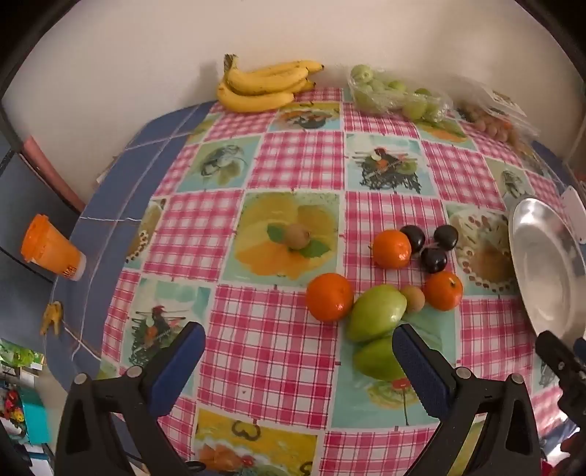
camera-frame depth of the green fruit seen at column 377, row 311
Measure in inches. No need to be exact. approx. 6 inches
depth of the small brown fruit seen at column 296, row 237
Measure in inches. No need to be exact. approx. 8 inches
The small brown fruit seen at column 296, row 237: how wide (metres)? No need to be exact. approx. 0.02 metres
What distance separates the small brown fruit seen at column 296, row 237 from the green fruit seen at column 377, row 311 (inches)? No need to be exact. approx. 4 inches
